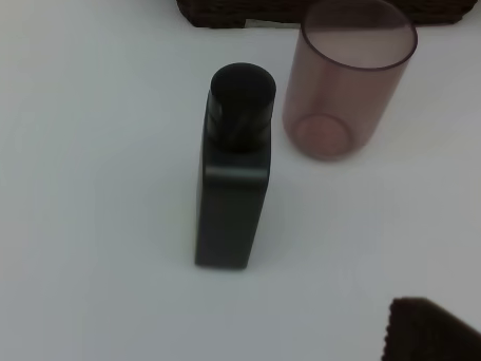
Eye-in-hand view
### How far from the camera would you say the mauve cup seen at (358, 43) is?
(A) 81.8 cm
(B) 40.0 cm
(B) 40.0 cm

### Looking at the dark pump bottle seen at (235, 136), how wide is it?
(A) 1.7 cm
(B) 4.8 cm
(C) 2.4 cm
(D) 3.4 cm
(D) 3.4 cm

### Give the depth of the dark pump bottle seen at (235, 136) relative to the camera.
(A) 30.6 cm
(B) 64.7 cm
(A) 30.6 cm

